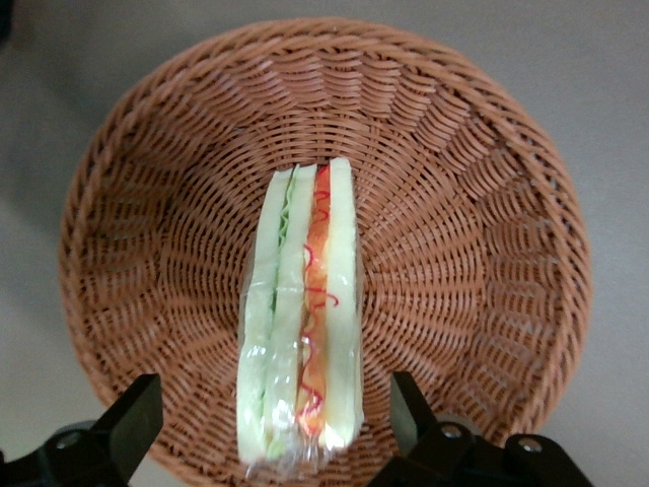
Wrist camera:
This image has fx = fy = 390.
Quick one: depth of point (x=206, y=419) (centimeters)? 26.7 centimeters
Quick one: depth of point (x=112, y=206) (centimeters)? 22.6 centimeters
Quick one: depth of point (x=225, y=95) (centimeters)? 21.4 centimeters
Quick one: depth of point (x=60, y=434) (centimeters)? 10.2 centimeters
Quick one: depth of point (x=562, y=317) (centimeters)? 20.5 centimeters
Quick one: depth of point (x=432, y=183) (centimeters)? 23.7 centimeters
